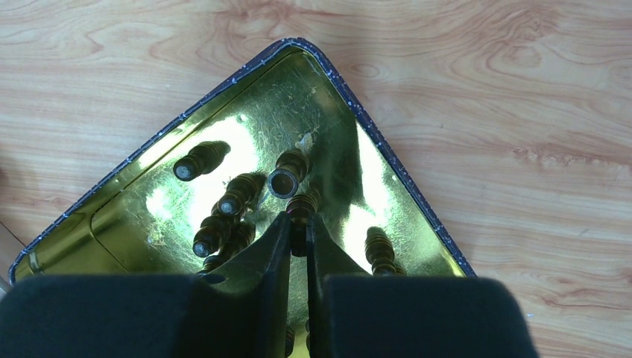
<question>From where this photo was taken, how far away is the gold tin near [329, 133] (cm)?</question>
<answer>16.1 cm</answer>
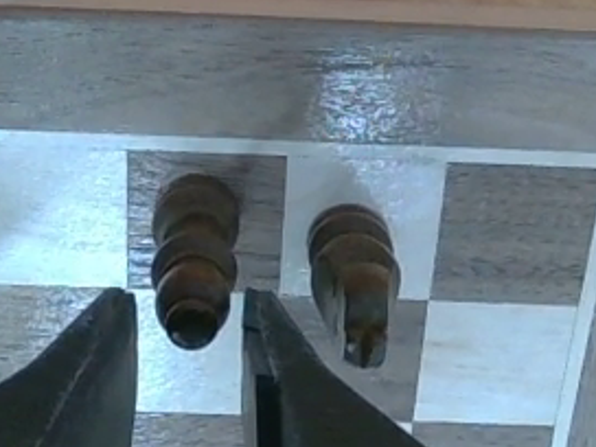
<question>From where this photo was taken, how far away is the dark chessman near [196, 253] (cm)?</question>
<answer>16.0 cm</answer>
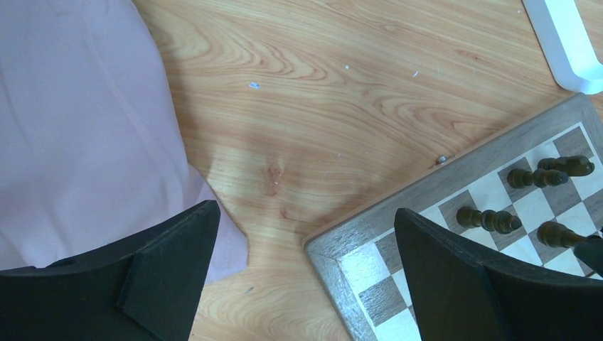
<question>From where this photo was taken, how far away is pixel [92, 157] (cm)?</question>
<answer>19.2 cm</answer>
